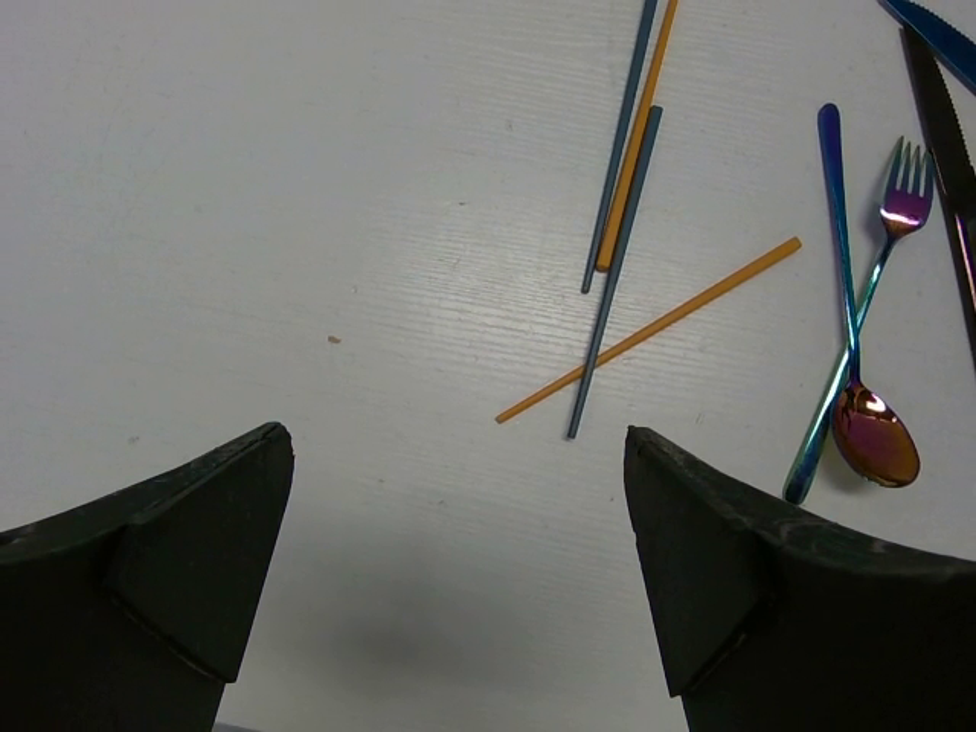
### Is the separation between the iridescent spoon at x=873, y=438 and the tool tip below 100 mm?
nope

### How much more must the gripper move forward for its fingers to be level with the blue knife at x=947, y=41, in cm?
27

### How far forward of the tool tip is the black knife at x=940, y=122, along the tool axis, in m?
0.23

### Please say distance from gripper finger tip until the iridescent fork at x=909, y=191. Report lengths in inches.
12

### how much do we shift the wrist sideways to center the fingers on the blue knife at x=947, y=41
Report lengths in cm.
right 26

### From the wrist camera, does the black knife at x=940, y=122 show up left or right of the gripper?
right

